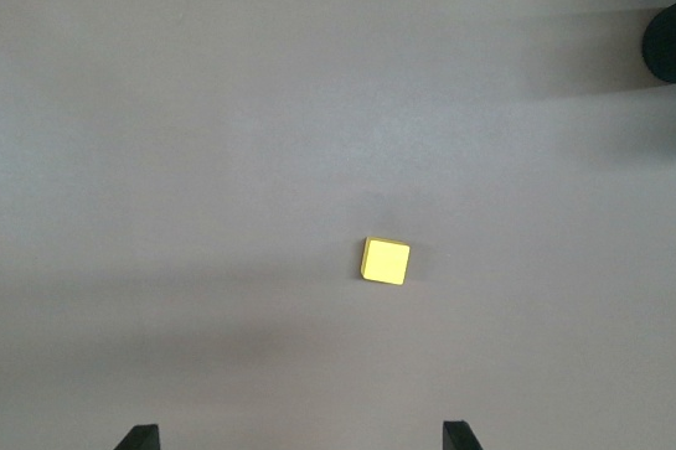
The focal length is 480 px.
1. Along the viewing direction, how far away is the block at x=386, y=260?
60 cm
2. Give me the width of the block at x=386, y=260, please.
6 cm
